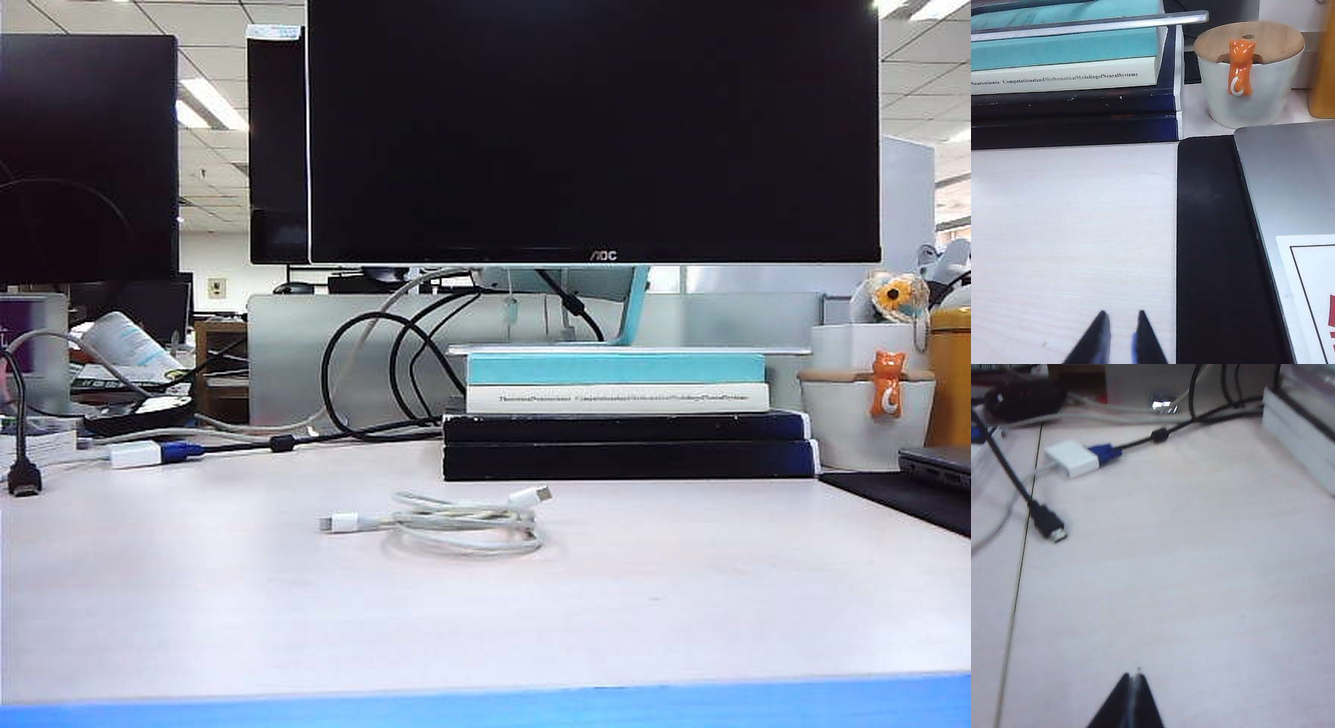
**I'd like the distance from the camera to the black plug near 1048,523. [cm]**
Approximately 31.6 cm

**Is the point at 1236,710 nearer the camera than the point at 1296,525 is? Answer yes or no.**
Yes

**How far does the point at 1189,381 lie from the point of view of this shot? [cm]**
Approximately 54.3 cm

